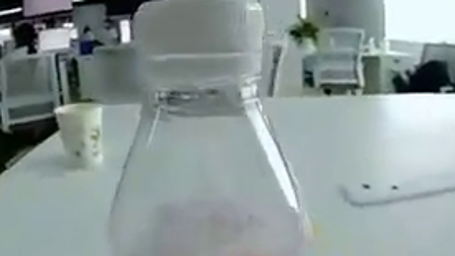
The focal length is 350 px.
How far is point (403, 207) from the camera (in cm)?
31.0
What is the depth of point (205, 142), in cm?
8.1
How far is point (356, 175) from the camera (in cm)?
39.7
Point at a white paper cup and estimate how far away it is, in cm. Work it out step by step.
Pixel: (79, 123)
Edge pixels: (78, 104), (80, 166)
Span in pixels = sqrt((80 - 78)**2 + (166 - 104)**2) = 62 px
Physical span ~ 8.5 cm
Depth = focal length * physical span / span in pixels = 350 * 8.5 / 62 = 48.0 cm
